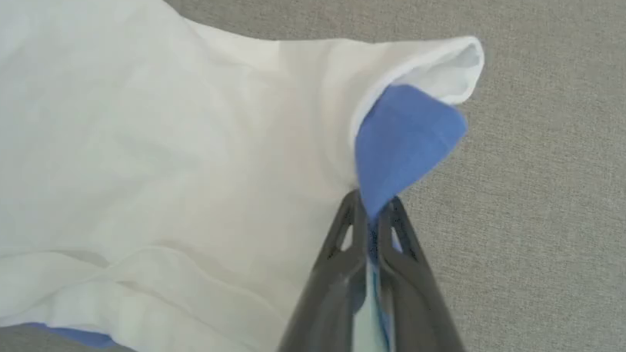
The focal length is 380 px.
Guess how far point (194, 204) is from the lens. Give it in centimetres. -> 19.7 cm
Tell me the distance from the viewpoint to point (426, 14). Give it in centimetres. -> 23.0 cm
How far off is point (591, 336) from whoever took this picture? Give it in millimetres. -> 199 mm
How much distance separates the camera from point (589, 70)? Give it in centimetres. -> 22.8 cm
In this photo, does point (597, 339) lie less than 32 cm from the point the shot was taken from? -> yes
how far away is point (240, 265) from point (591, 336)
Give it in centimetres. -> 19.9 cm
